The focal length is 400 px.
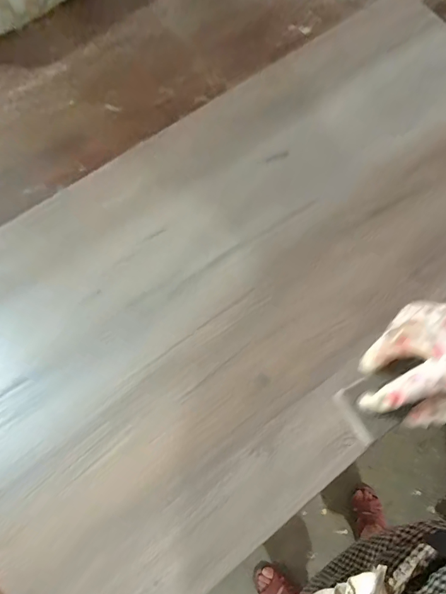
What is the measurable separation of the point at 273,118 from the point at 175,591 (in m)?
0.46

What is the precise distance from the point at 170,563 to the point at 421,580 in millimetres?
262

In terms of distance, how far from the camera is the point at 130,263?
0.41m

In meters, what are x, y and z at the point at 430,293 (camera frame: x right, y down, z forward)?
(0.203, 0.005, 0.394)

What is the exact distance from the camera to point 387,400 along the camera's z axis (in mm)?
295

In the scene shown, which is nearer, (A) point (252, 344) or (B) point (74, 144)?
(A) point (252, 344)

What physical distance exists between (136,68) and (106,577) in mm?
599

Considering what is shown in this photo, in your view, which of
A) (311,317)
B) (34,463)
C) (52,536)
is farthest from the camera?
(311,317)

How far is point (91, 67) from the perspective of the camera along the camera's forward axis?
0.64 meters

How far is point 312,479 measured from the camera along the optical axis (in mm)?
307

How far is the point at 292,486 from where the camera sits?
0.30m

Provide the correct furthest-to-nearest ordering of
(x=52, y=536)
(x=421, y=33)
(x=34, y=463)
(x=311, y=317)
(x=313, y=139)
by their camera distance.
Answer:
(x=421, y=33), (x=313, y=139), (x=311, y=317), (x=34, y=463), (x=52, y=536)

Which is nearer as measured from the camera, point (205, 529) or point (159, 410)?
point (205, 529)

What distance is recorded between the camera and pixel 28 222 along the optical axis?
1.409ft

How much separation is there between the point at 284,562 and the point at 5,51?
1.15m

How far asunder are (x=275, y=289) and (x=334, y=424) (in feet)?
0.46

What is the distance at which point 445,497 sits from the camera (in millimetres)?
1036

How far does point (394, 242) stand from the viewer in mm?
426

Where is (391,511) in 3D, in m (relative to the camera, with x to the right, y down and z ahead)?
(0.502, 0.638, 1.015)

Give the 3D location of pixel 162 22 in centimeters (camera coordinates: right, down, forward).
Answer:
(-7.0, -32.5, 68.9)

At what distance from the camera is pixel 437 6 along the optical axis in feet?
2.35

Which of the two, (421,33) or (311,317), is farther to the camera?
(421,33)

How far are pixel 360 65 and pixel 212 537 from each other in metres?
0.52
